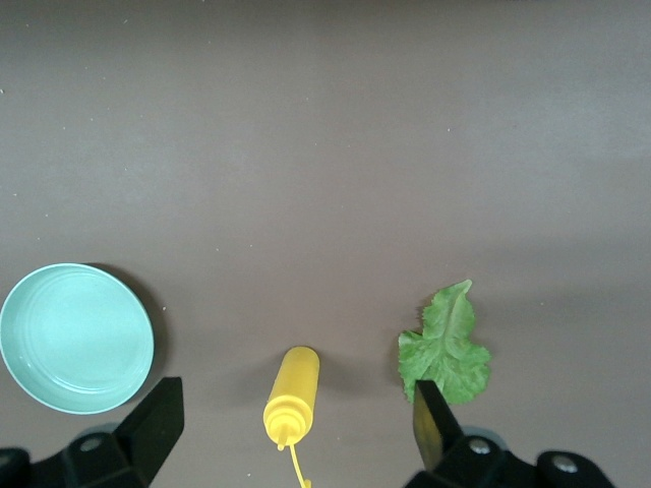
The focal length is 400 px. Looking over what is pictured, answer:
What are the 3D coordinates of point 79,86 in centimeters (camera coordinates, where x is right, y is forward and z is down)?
(-30.2, 47.4, -19.3)

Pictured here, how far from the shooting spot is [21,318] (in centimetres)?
50.5

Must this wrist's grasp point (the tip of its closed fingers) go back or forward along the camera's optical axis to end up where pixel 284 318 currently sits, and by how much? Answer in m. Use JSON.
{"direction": "forward", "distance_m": 0.338}

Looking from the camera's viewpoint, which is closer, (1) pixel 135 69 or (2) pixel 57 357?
(1) pixel 135 69

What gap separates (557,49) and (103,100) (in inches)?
21.26

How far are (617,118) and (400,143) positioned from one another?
253 mm

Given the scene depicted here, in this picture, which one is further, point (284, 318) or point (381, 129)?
point (284, 318)

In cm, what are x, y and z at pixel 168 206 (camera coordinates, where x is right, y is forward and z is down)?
(-19.9, 48.9, -4.8)

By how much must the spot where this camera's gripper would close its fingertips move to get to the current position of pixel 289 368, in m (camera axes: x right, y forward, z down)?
(-0.033, 0.280, 0.079)

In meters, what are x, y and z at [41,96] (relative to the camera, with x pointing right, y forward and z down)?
(-0.351, 0.478, -0.183)

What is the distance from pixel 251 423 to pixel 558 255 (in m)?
0.448

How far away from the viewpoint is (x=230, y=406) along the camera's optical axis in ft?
1.712

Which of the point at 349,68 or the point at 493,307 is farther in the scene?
the point at 493,307

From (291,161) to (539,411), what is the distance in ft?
1.475

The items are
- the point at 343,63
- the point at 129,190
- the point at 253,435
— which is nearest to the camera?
the point at 343,63

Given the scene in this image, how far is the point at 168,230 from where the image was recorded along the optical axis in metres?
0.493

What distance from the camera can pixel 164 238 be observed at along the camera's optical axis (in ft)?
1.623

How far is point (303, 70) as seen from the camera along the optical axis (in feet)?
1.513

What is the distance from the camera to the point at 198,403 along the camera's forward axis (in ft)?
1.716

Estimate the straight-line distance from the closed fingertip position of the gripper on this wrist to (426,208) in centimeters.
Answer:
35.4

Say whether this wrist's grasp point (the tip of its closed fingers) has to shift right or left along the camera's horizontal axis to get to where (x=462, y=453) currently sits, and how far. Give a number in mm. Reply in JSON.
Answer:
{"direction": "right", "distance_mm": 46}

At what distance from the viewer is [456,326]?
18.78 inches

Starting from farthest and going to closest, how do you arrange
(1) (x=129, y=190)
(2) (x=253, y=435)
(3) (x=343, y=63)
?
1. (2) (x=253, y=435)
2. (1) (x=129, y=190)
3. (3) (x=343, y=63)

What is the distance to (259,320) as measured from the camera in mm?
504

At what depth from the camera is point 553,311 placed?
48.7 centimetres

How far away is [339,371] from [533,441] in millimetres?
272

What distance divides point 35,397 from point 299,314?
0.360 m
